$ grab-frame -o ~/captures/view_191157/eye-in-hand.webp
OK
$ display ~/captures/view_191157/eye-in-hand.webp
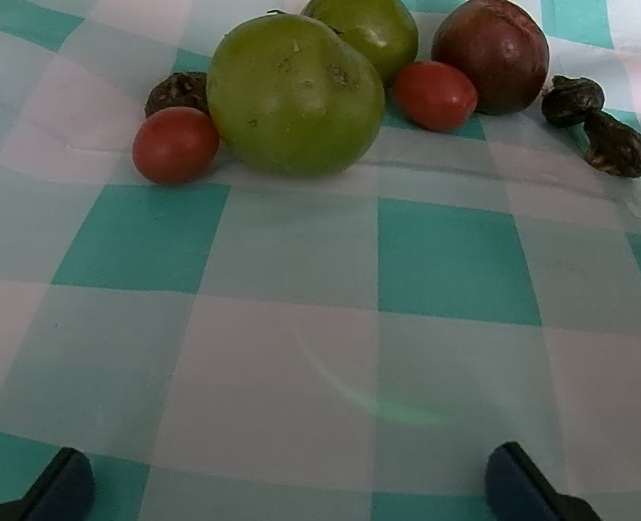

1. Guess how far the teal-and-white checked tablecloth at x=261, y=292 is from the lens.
Its depth is about 12.9 cm.
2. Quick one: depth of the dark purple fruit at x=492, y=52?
It's roughly 18.3 cm from the lens.
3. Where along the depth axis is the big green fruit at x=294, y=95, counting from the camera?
Somewhere near 12.7 cm.
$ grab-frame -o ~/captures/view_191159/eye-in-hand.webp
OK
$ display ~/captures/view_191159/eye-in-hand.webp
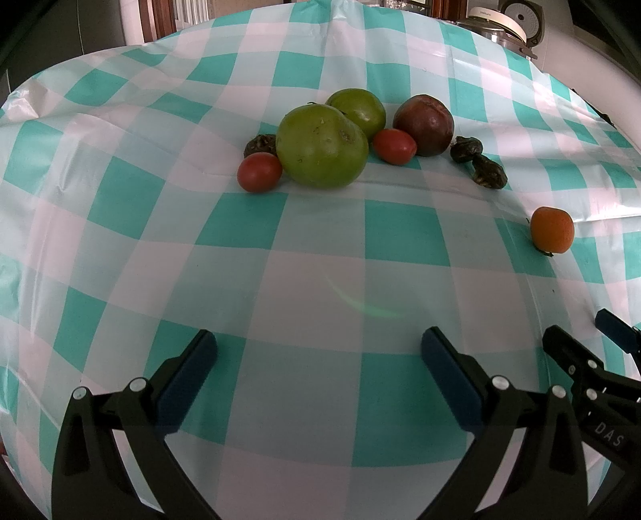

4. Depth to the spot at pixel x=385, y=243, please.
It's roughly 13.2 cm from the lens.
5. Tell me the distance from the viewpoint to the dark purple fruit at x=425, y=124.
Somewhere near 16.6 cm.
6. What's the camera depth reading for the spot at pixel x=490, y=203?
15.5 cm.
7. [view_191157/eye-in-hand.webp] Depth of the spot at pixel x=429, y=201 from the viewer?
I'd say 15.9 cm.
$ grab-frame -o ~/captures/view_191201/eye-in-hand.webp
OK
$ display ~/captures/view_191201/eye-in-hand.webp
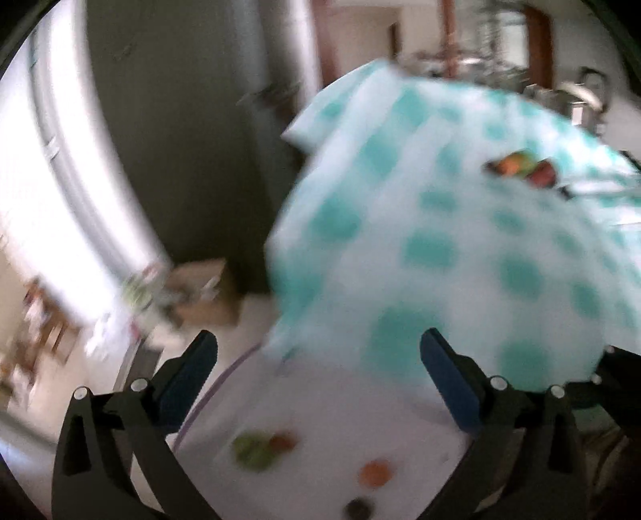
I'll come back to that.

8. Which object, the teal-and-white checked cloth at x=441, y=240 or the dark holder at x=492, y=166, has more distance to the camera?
That's the dark holder.
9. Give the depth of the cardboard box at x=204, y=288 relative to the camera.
Close to 95.9 cm.
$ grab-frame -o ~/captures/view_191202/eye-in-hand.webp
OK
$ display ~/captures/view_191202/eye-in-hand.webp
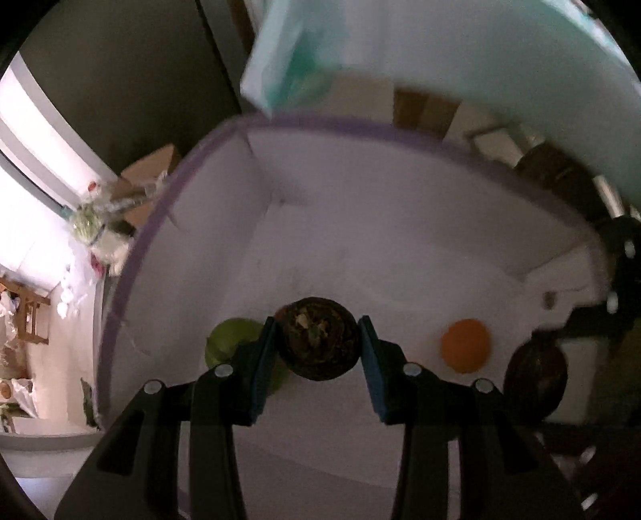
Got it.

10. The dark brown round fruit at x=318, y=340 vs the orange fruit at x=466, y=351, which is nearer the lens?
That's the dark brown round fruit.
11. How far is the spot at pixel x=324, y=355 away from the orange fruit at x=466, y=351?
Looks like 15.5 cm.
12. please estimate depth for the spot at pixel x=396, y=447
The camera is 16.6 cm from the spot at pixel x=396, y=447.
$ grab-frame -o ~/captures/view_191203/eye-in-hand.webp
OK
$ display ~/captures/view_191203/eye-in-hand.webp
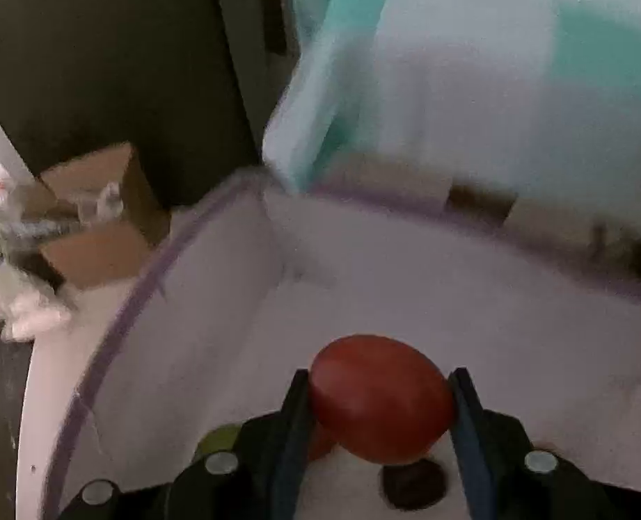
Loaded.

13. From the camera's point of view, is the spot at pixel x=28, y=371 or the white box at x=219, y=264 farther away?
That's the spot at pixel x=28, y=371.
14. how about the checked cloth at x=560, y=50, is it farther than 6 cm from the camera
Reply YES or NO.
YES
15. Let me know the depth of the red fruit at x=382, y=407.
I'd say 10.4 cm.
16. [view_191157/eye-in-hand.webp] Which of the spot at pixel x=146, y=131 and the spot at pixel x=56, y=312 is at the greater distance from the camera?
The spot at pixel x=146, y=131.
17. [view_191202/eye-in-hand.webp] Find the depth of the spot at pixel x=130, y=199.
64.7 cm or so.
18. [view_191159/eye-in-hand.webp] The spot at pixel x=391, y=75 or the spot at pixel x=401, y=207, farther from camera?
the spot at pixel x=391, y=75
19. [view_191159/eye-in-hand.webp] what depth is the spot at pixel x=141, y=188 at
Around 16.0 cm.
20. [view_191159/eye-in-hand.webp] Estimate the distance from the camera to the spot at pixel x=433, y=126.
I'd estimate 16.6 cm.
